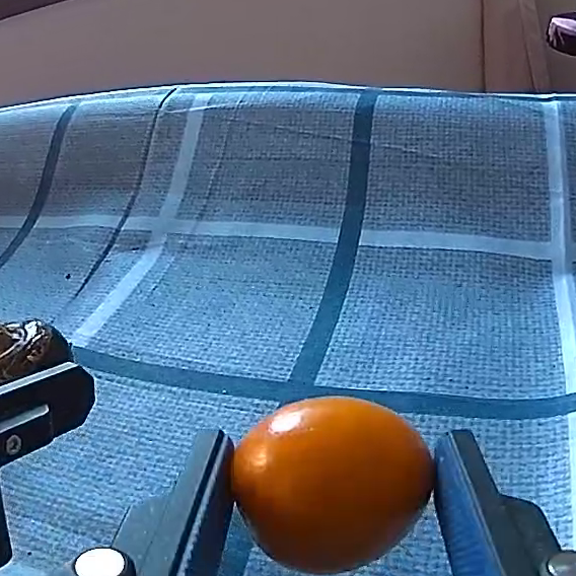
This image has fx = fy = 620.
the orange at (331, 477) width (centimeters) = 3.5
